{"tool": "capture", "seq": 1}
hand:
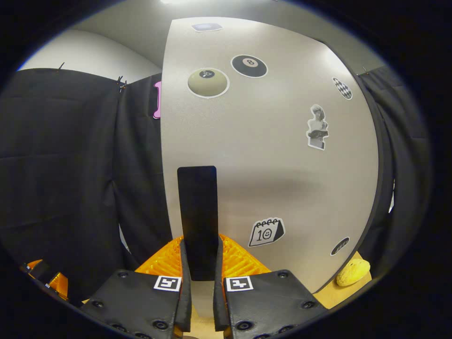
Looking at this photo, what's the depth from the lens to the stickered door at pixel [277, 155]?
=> 14.4 cm
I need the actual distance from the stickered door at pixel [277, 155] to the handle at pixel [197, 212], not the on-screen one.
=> 9.7 cm
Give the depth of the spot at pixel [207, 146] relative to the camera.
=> 13.5 cm
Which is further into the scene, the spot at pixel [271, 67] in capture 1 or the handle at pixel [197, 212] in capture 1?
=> The spot at pixel [271, 67] in capture 1
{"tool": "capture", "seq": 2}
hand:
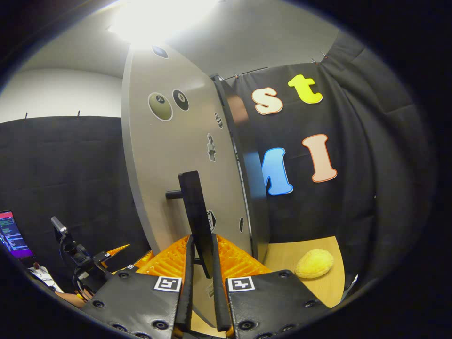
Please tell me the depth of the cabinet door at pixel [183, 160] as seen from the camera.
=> 17.9 cm
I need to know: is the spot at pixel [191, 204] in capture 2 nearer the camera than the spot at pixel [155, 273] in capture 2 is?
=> No
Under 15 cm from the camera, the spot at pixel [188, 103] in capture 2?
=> No
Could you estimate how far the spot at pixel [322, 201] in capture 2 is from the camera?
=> 67.4 cm
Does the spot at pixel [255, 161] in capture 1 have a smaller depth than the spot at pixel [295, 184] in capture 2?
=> Yes
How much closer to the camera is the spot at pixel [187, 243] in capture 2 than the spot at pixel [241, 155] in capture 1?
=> 2.8 cm
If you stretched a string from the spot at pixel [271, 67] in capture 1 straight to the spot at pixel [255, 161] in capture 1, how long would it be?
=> 13.8 cm
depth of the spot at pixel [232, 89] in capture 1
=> 13.7 cm
